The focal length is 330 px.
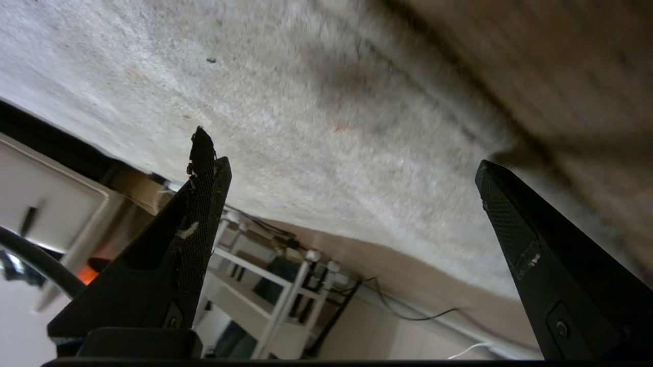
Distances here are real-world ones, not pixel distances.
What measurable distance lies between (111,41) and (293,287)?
1.181 metres

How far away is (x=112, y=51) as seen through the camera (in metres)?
0.224

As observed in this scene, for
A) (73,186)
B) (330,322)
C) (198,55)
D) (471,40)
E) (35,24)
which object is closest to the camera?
(471,40)

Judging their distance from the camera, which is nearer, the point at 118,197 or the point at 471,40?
the point at 471,40

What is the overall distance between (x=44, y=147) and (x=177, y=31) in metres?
1.736

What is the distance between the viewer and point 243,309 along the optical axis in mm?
1632

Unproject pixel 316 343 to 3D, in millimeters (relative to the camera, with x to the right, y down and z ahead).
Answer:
(-37, 940, 1983)

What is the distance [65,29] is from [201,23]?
155 mm

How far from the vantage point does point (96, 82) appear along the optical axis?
0.328 m

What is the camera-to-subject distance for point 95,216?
4.912ft

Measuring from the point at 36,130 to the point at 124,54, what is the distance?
165.3 cm

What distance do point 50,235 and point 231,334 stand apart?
0.967m

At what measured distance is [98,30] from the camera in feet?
0.667

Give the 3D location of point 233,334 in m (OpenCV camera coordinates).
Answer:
(-0.472, 0.792, 1.782)

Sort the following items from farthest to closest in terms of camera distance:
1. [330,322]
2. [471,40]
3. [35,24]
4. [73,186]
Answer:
[330,322] > [73,186] > [35,24] > [471,40]

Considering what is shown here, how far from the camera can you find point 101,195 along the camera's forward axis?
1.497 meters

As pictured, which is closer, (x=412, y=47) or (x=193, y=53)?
(x=412, y=47)

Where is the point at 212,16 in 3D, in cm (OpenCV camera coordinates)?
(-4.4, -6.9, 13.4)

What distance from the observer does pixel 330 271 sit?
1.452 metres

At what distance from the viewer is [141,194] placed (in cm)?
162.7

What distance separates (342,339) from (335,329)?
6.9 cm

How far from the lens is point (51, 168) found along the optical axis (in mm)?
1389
